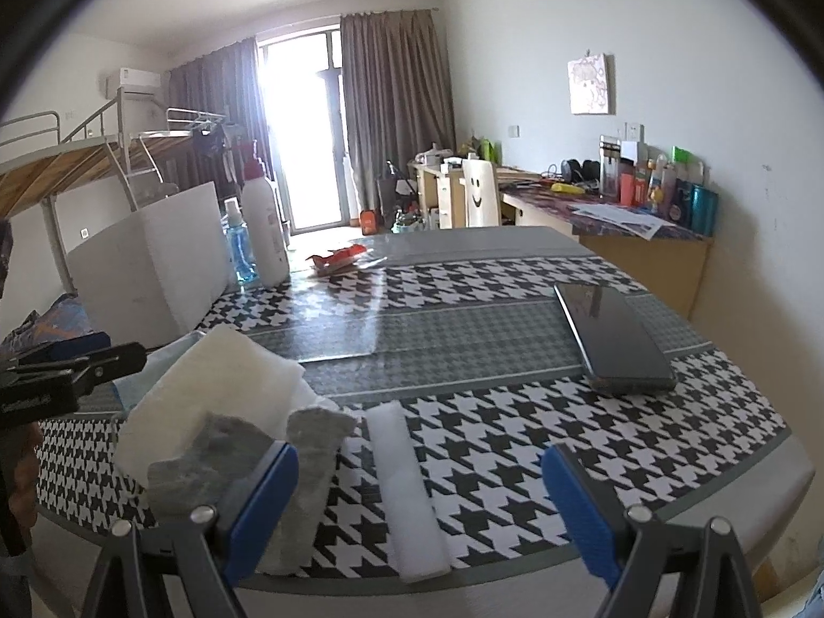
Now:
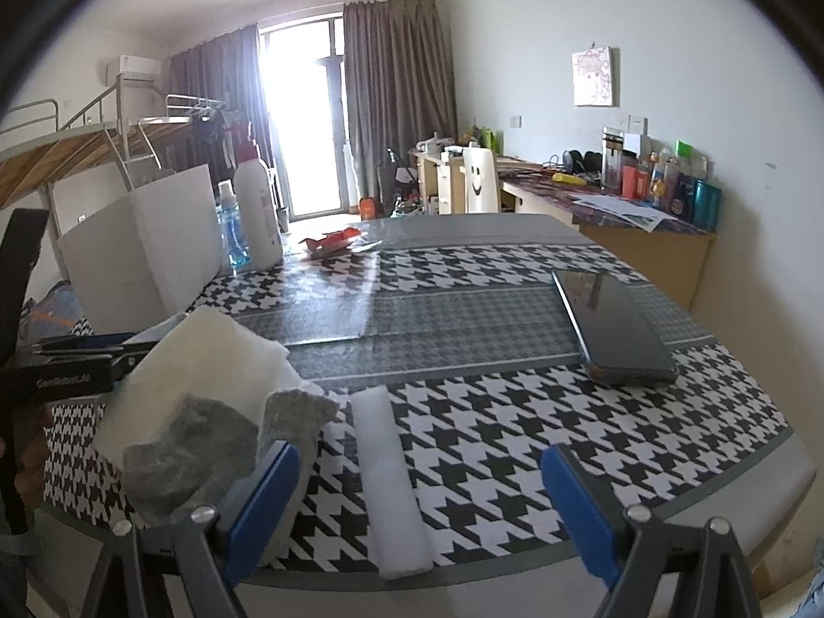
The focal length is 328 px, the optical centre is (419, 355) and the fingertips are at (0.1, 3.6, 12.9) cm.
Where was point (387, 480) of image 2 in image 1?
[404, 490]
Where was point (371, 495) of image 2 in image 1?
[389, 505]
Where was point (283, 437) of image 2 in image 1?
[295, 446]
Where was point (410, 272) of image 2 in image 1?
[416, 289]
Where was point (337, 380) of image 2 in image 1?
[351, 396]
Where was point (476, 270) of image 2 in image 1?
[481, 285]
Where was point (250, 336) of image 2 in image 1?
[266, 354]
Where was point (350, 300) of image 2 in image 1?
[360, 317]
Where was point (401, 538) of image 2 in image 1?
[419, 544]
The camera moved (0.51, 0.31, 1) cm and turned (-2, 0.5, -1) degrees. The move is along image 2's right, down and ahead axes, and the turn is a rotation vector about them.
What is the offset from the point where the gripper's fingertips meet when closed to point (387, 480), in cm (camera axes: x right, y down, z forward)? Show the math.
In image 1: (404, 490)
Lens distortion: too large to triangulate
Estimated depth ≈ 14.1 cm
Right of the camera ≈ -1.4 cm
Down from the camera ≈ 5.7 cm
From the fingertips = (right, down, depth) - fingertips = (-1.4, 5.7, 14.1) - (0.1, 3.6, 12.9) = (-1.5, 2.1, 1.2) cm
Between the fingers? no
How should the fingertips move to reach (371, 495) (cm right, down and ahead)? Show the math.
In image 1: (389, 505)
Lens distortion: too large to triangulate
Estimated depth ≈ 13.7 cm
Right of the camera ≈ -2.2 cm
Down from the camera ≈ 6.3 cm
From the fingertips = (right, down, depth) - fingertips = (-2.2, 6.3, 13.7) - (0.1, 3.6, 12.9) = (-2.3, 2.7, 0.8) cm
Between the fingers? no
